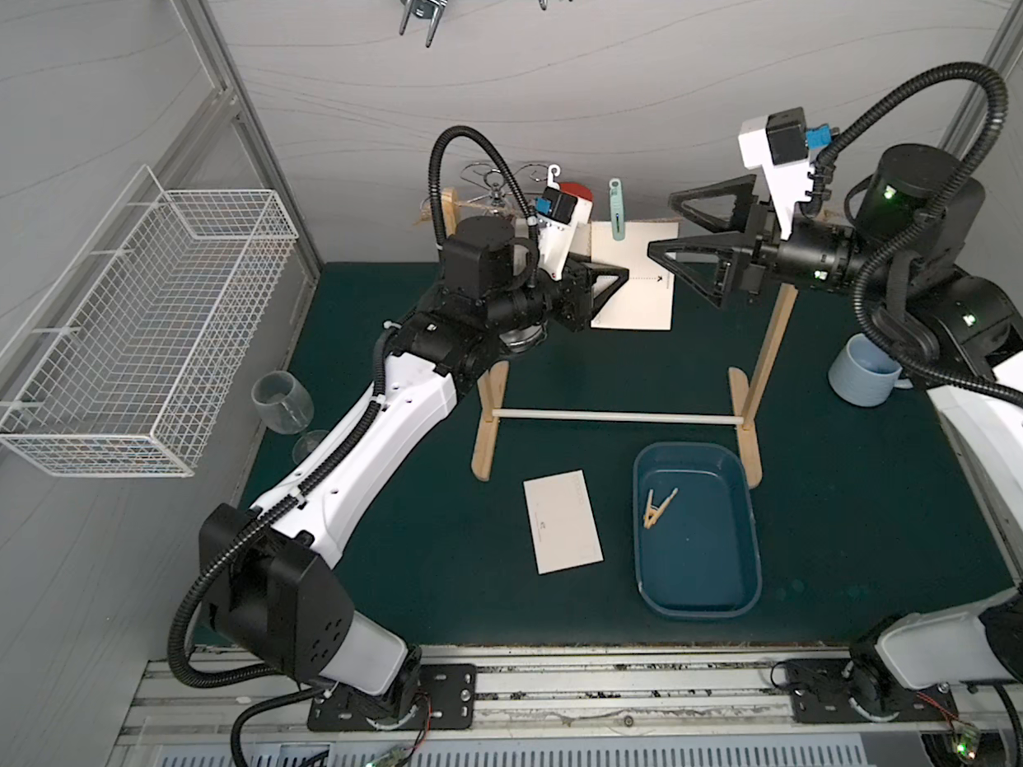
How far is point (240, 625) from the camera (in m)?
0.441
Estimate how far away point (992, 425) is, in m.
0.419
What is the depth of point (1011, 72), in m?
0.937
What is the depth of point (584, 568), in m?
0.858
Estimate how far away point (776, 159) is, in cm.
45.1
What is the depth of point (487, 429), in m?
0.988
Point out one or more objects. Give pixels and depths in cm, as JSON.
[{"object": "white wire basket", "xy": [162, 312], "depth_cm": 73.6}]
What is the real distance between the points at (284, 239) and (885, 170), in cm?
71.0
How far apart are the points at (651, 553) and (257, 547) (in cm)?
55.2
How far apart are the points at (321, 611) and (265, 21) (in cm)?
83.6
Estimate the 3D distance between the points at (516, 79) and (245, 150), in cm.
47.5
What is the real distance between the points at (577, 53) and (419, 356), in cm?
59.8
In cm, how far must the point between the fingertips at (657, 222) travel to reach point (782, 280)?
11.9
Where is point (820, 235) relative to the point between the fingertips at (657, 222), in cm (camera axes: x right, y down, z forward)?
12.4, 1.9, -5.3
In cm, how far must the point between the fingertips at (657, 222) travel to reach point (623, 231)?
15.6
